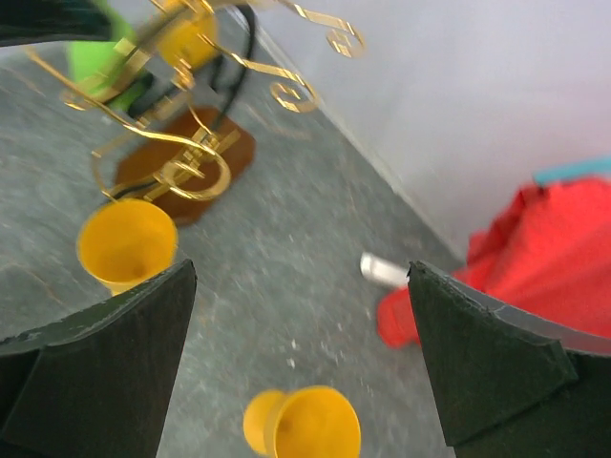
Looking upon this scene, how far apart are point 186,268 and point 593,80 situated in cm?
47.0

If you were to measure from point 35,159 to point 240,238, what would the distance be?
298 mm

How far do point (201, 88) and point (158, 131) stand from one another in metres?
0.114

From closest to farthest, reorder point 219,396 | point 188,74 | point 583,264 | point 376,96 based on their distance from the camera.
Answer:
point 583,264
point 188,74
point 219,396
point 376,96

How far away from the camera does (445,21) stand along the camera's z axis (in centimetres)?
46.9

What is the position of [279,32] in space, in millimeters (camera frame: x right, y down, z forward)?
(-48, -368, 690)

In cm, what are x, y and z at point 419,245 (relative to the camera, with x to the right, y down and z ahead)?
(20.0, 2.7, 65.2)

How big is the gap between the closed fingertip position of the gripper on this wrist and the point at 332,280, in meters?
0.433

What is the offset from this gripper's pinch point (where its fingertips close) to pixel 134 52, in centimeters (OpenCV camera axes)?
(-13.1, -15.5, 13.7)

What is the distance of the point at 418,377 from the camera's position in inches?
22.01

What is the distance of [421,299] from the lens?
5.29 inches

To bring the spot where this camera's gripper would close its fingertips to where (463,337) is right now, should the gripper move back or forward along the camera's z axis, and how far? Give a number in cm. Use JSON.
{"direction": "back", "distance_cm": 5.0}

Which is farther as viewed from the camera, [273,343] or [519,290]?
[273,343]

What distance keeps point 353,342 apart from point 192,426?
24.3 cm

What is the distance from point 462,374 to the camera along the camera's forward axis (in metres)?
0.100

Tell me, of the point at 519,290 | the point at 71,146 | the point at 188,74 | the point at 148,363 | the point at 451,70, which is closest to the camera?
the point at 148,363

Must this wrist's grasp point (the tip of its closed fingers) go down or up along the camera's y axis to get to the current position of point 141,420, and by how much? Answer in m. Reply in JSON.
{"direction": "down", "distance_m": 0.035}

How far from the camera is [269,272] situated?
0.549 meters

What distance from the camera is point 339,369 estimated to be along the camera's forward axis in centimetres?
52.6

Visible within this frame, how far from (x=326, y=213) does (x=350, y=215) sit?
0.045m

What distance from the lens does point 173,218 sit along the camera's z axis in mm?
522

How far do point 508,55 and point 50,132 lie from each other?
0.616 m

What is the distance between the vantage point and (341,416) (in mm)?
361

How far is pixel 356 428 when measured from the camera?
345 mm

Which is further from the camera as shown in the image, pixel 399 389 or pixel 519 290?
pixel 399 389

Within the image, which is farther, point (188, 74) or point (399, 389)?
point (399, 389)

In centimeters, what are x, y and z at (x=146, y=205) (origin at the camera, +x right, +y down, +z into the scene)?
(-15.6, -2.4, 36.6)
